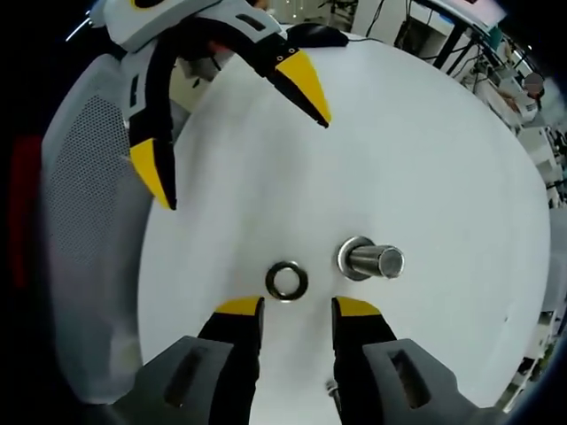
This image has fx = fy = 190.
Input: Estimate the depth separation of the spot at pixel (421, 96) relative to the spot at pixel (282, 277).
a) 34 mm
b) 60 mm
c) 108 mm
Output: a
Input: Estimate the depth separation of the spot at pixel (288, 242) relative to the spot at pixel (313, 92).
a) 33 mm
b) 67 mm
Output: b
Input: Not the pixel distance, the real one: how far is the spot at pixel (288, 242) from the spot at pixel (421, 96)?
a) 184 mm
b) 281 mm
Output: b
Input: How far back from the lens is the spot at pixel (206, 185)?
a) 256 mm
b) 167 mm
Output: b
